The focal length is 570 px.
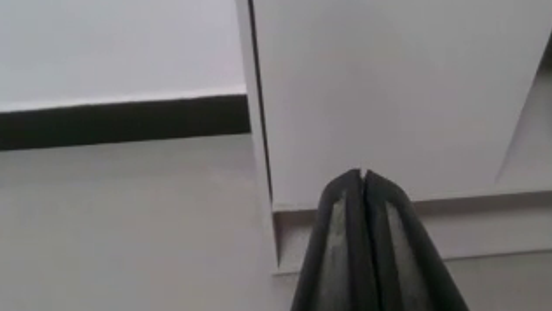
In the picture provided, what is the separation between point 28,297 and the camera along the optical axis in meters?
0.630

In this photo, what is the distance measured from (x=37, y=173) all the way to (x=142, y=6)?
10.20 inches

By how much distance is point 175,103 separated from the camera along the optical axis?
72.4 cm

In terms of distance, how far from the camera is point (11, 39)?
66.5 cm

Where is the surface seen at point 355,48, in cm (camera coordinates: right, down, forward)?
(5.7, -7.7, 41.8)

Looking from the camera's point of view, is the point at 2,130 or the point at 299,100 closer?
the point at 299,100

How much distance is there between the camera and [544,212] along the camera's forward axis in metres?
0.654

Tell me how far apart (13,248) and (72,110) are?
0.180 m

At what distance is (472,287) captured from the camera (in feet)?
2.004

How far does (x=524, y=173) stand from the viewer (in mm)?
556

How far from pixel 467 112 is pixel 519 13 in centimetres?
9.4

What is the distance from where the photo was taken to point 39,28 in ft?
2.154

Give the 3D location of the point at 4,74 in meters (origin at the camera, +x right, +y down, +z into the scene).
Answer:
(-0.317, -0.093, 0.693)

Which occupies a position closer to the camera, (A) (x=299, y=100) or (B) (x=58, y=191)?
(A) (x=299, y=100)

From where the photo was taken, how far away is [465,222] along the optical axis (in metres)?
0.645

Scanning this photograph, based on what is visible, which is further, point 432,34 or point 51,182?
point 51,182

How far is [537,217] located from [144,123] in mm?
499

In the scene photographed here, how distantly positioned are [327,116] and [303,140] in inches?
1.25

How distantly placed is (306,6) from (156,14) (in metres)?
0.309

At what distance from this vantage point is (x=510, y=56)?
0.434m

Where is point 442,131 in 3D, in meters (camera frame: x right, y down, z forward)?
(0.143, -0.020, 0.485)
